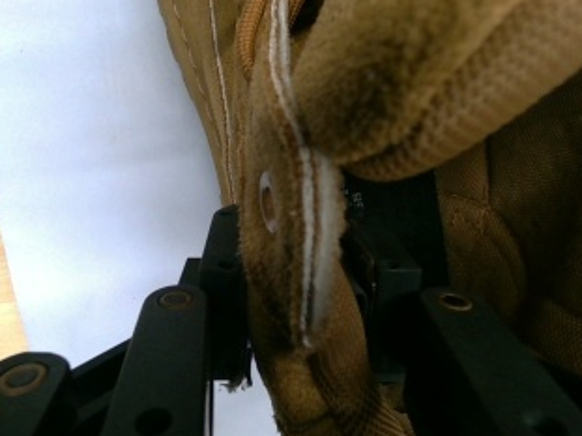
The point at (126, 68) vs the point at (513, 212): is the first one nearer the camera? Reply YES or NO.
NO

The point at (193, 253) vs the point at (532, 135): is the first one nearer the camera? Reply YES or NO.
NO

